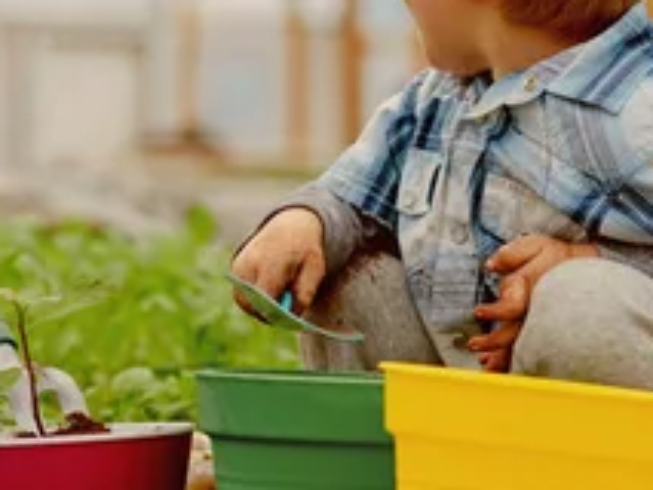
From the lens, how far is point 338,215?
182 cm

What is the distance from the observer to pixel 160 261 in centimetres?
291

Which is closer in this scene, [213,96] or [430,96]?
[430,96]

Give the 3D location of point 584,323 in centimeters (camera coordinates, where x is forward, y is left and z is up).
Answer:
(146, -19, -6)

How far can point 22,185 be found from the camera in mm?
8742

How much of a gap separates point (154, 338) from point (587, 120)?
1023 mm

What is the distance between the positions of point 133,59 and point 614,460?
69.2 ft

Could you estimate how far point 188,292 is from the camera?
8.81 feet

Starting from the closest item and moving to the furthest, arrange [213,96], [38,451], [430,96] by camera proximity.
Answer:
[38,451] → [430,96] → [213,96]

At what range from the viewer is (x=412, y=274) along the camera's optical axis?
5.87ft

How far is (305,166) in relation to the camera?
12.2 m

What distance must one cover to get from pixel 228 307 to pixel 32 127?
19412mm

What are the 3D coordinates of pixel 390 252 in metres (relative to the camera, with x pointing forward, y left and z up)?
(1.86, -0.06, -0.01)

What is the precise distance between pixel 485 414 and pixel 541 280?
258mm

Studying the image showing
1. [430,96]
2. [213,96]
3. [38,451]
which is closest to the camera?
[38,451]

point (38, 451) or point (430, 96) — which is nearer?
point (38, 451)

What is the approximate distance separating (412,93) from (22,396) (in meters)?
0.50

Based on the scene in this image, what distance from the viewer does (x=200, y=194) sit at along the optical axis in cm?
819

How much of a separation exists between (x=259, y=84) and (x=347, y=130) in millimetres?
12651

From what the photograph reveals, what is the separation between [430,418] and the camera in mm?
1313

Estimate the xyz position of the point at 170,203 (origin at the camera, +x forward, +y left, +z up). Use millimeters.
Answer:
(8481, 673, 177)

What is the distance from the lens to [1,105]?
71.4 ft
